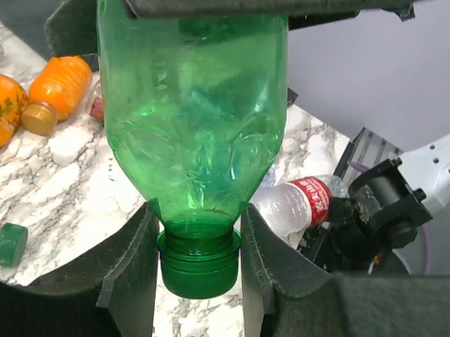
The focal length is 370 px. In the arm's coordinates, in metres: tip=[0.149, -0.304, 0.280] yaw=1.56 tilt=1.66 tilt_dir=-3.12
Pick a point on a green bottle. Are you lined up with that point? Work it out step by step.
Green bottle: pixel (194, 88)
Where the gripper would land if it went straight down: (201, 211)
Error right in the picture ≈ -0.017 m
Error up in the picture ≈ -0.003 m
Picture right, in the arm's axes = (cos(yaw), sin(yaw)) = (cos(1.56), sin(1.56)) = (0.011, 1.000)
Picture up, in the arm's axes = (-sin(yaw), cos(yaw)) = (-1.000, 0.011)
Move = error right × picture right + error up × picture up = -0.017 × (0.011, 1.000) + (-0.003) × (-1.000, 0.011) = (0.003, -0.017) m
Target = tip + move = (0.149, -0.304) + (0.003, -0.017) = (0.152, -0.321) m
Distance to move = √(0.003² + (-0.017)²) = 0.017 m
Lined up (within 0.02 m)? 0.017 < 0.02, so yes
